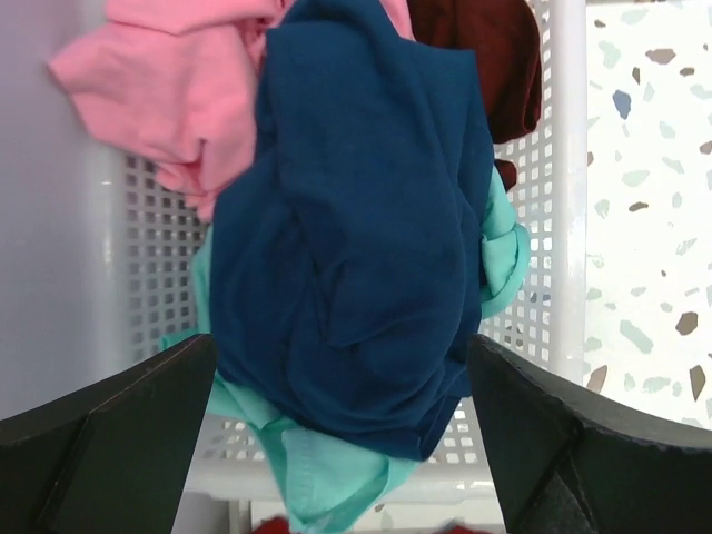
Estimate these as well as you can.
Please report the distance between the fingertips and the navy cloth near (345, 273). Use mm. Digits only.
82

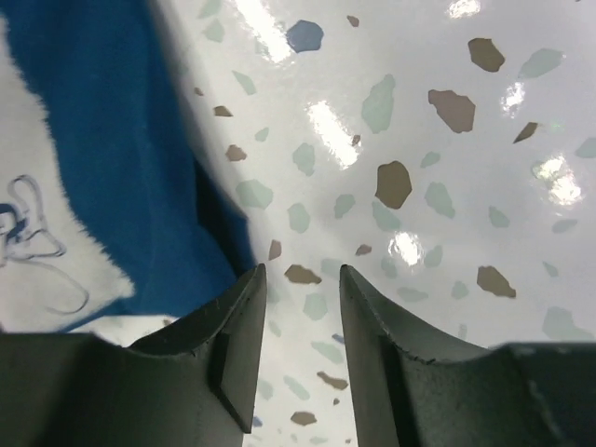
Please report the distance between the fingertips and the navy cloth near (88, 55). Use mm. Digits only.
129

